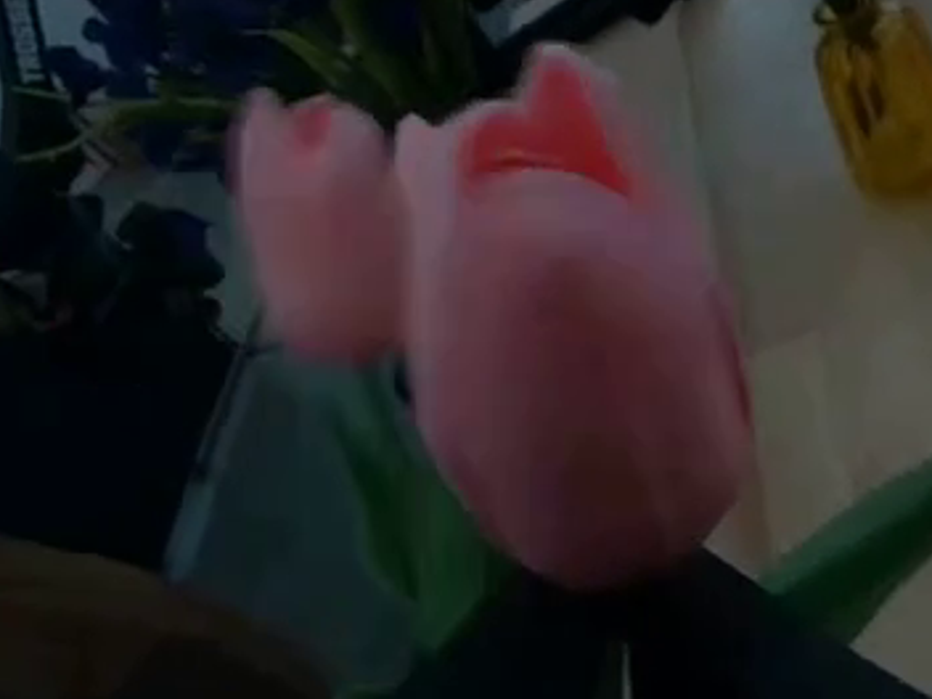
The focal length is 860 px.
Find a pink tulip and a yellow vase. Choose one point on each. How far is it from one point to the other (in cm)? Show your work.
Pink tulip: at (578, 377), depth ≈ 7.8 cm
Yellow vase: at (888, 91), depth ≈ 44.7 cm
Gap across the image ≈ 24.3 cm
Depth gap = 44.7 − 7.8 = 36.9 cm
Distance = √(gap across the image² + depth gap²) = √(24.3² + 36.9²) = 44.2 cm
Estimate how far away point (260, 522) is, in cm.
230.5
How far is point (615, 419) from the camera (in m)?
0.079
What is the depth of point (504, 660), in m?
0.066
